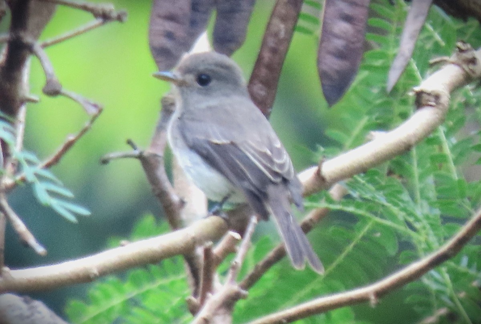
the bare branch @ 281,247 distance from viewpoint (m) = 0.50
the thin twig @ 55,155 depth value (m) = 0.46
